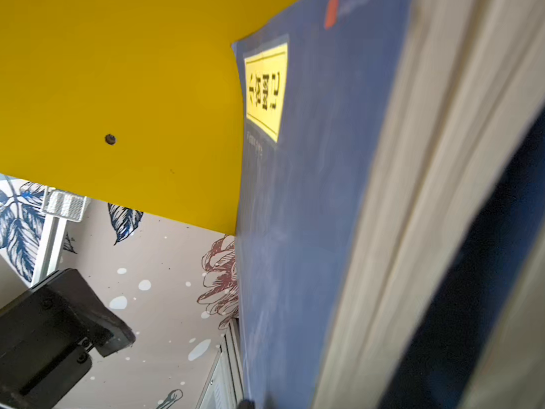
Q1. The spot at pixel (x=483, y=81) further away than the spot at pixel (x=185, y=239)? (Y/N)
A1. N

Q2. The spot at pixel (x=440, y=15) further away than the spot at pixel (x=211, y=357)? (Y/N)
A2. N

Q3. The spot at pixel (x=153, y=349) further away than the spot at pixel (x=72, y=114)? (Y/N)
A3. Y

Q4. camera to the spot at pixel (x=58, y=4) distance pls
(in cm)
A4. roughly 17.8 centimeters

